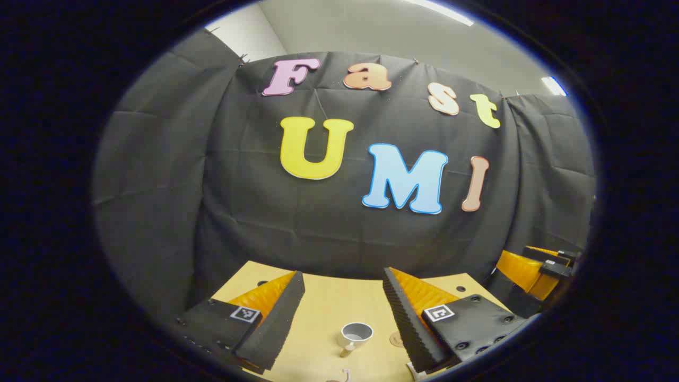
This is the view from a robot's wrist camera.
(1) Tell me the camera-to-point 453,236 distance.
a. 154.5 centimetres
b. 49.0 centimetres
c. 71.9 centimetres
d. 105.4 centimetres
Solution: c
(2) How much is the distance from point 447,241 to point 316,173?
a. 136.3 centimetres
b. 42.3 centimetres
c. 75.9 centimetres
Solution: c
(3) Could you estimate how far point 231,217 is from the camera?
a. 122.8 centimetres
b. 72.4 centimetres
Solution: b
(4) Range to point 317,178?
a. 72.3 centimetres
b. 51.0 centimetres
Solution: a
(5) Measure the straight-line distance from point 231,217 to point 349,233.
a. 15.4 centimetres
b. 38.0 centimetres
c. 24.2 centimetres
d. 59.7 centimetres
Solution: d
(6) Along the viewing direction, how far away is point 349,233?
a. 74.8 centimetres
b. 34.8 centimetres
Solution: a
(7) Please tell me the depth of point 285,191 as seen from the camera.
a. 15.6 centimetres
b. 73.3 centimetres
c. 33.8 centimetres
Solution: b
